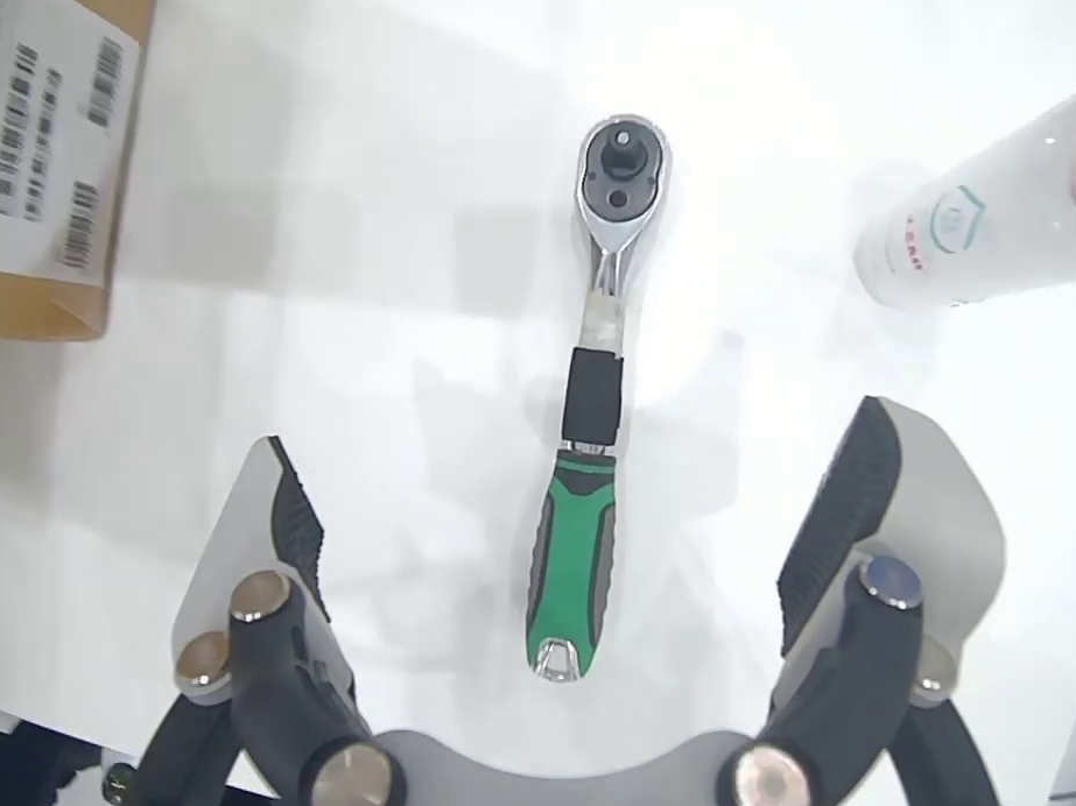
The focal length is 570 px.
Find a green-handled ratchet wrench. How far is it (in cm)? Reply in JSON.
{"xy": [623, 156], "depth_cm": 19.2}
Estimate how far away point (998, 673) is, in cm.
21.2
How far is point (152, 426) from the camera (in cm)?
23.4
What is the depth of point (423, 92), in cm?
21.3
